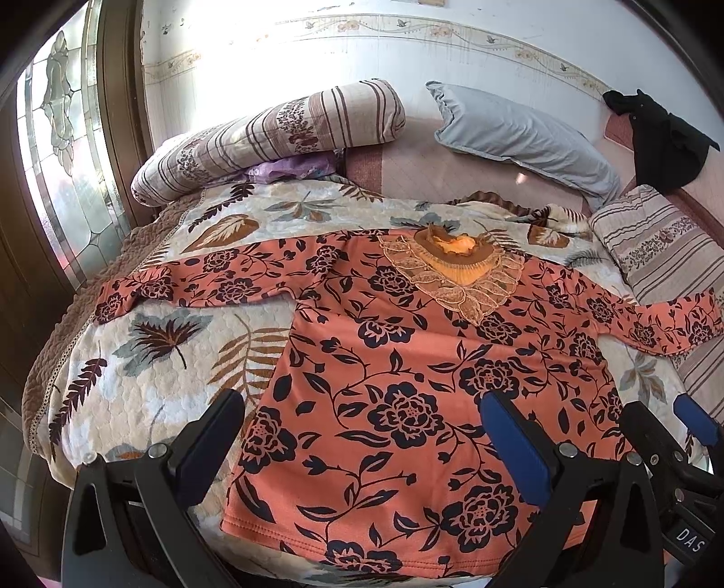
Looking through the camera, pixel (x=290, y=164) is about 57 centimetres away.
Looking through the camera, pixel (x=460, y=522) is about 18 centimetres away.
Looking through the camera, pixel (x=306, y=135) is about 50 centimetres away.
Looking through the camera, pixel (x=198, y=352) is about 31 centimetres away.
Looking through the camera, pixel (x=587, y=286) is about 43 centimetres away.
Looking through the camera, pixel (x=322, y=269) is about 41 centimetres away.
